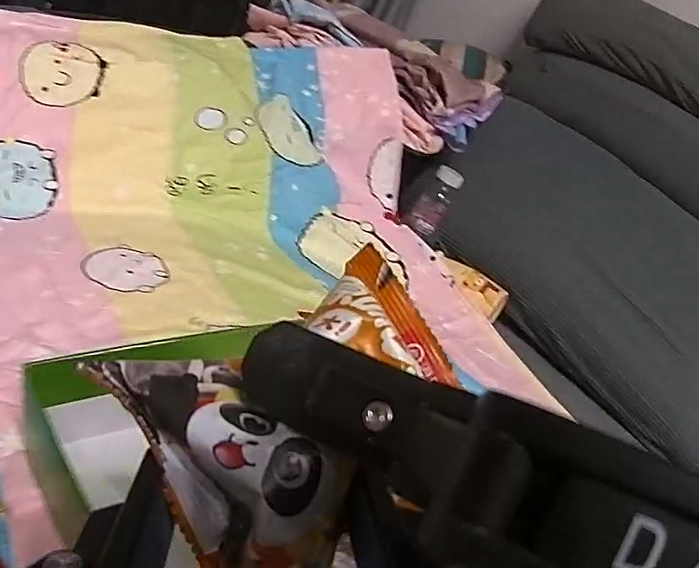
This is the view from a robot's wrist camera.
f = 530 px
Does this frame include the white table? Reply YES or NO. NO
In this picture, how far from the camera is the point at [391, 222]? 812 millimetres
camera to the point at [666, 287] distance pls 715 millimetres
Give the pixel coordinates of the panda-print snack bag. [258, 477]
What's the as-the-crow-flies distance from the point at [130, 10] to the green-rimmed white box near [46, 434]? 1330 millimetres
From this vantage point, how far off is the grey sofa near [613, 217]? 786 millimetres
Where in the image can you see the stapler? No stapler in view, so I can't say.
